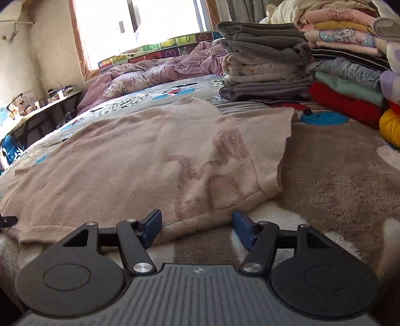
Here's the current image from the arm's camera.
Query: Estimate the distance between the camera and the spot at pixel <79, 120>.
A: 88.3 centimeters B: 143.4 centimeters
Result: A
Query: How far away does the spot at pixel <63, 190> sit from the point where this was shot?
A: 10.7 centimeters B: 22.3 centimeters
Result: B
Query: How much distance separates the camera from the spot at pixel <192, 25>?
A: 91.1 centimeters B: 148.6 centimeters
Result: B
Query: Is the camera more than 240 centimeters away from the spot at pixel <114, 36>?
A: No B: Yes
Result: A
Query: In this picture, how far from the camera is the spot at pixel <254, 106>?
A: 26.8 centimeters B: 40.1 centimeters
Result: B
